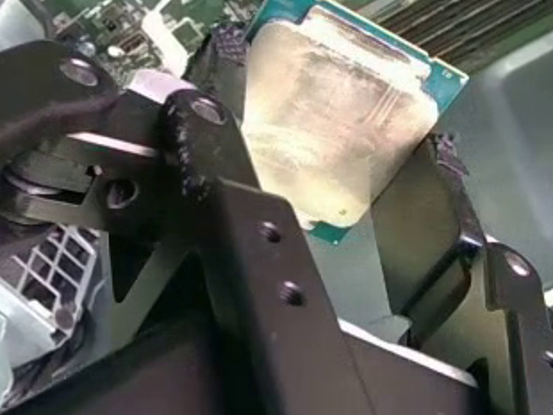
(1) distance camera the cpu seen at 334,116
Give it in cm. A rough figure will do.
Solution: 15
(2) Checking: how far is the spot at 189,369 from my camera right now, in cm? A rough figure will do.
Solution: 7
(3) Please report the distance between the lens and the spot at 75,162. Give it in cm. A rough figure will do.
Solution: 10
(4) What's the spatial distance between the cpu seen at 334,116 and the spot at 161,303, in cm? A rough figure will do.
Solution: 7
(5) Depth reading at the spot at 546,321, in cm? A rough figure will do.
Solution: 10
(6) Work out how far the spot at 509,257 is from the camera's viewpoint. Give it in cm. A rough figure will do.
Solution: 12
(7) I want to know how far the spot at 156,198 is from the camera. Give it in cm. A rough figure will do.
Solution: 11
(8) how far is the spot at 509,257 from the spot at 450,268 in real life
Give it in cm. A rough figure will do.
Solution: 1
